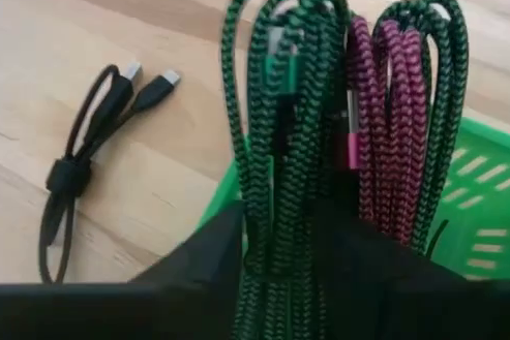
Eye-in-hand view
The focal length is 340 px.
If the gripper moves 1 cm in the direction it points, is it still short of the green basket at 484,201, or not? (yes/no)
yes

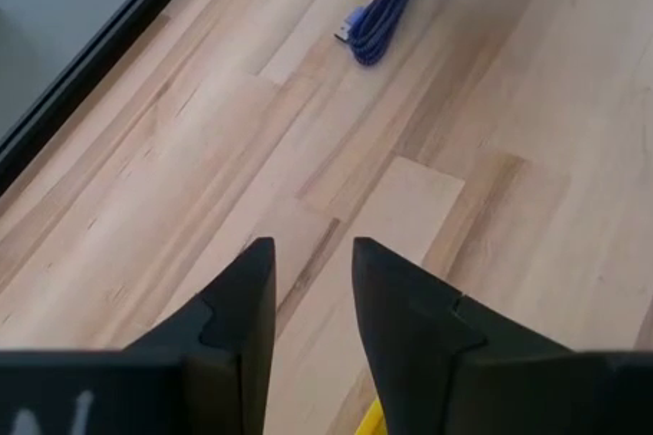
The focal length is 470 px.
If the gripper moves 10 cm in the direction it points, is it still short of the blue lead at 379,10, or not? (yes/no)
yes

